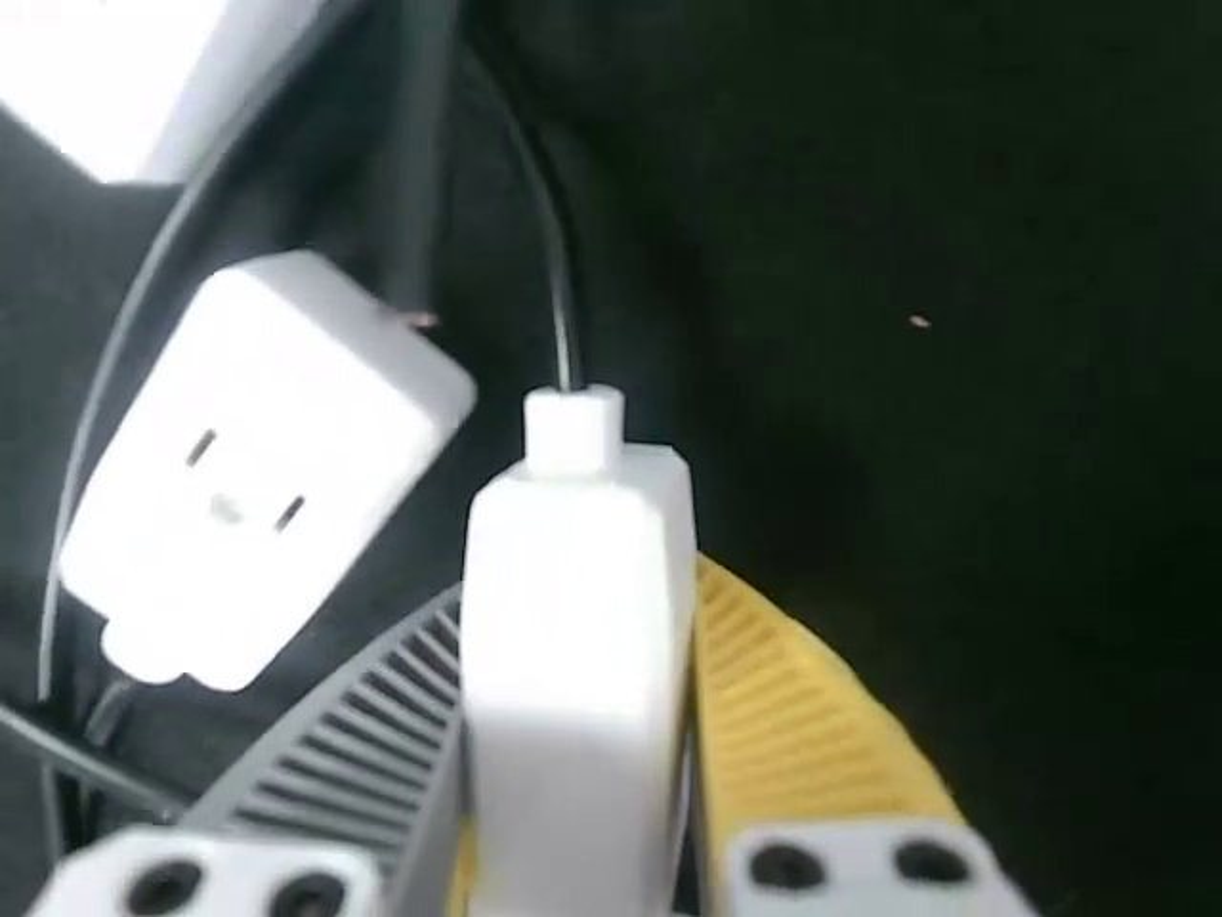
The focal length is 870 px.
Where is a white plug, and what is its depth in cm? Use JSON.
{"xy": [291, 411], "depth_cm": 9.4}
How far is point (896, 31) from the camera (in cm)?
10.0
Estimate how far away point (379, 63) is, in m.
0.103
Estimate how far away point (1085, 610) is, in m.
0.118
